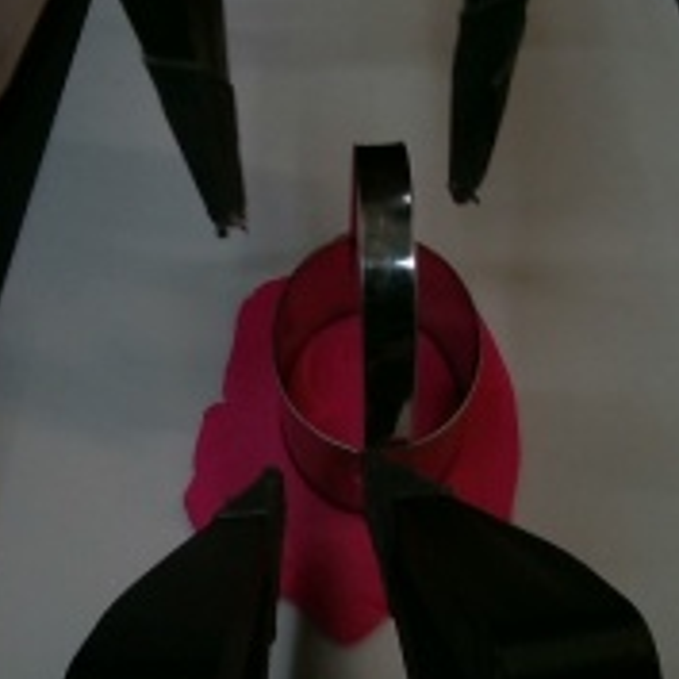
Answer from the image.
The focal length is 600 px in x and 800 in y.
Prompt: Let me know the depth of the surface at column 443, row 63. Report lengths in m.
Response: 0.262 m

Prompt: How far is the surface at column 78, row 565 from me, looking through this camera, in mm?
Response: 164 mm

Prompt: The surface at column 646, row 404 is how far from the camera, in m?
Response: 0.185 m

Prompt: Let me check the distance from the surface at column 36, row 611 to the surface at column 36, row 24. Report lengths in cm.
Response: 21.2 cm

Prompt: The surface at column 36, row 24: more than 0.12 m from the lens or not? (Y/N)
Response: Y

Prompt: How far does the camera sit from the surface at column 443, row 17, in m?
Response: 0.277 m

